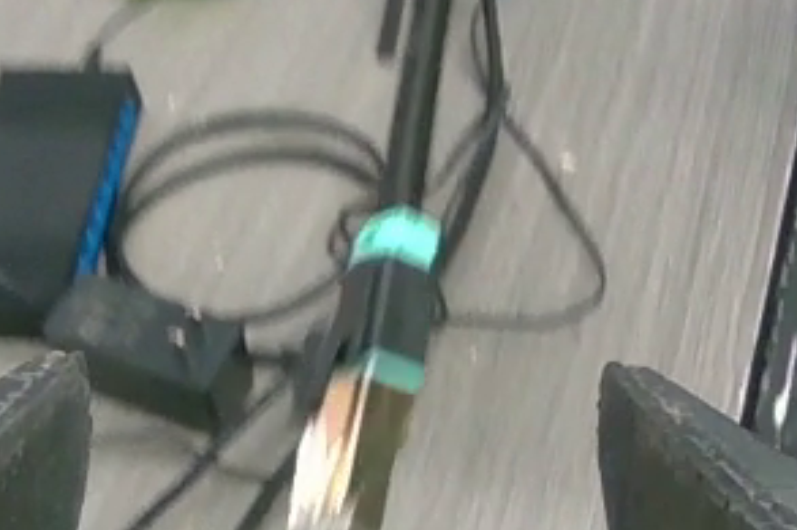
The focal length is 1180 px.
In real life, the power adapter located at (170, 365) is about 3.2 inches long.
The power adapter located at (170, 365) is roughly 1.7 inches across.
